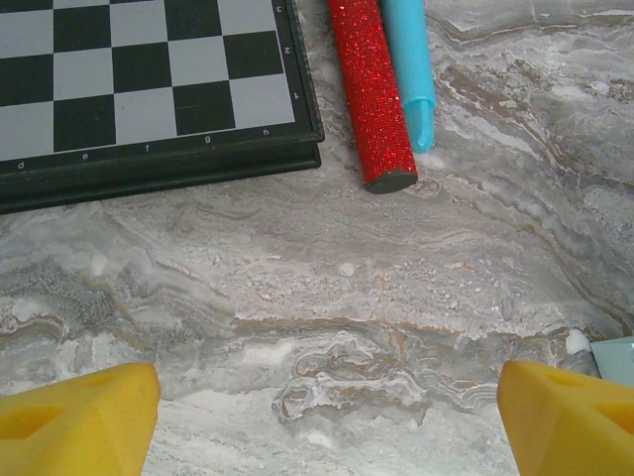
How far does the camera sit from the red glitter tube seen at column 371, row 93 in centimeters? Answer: 29.1
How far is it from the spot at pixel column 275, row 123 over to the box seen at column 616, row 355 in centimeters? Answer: 28.2
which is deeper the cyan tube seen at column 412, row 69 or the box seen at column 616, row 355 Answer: cyan tube
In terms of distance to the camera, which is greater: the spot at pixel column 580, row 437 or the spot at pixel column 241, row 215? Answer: spot at pixel column 241, row 215
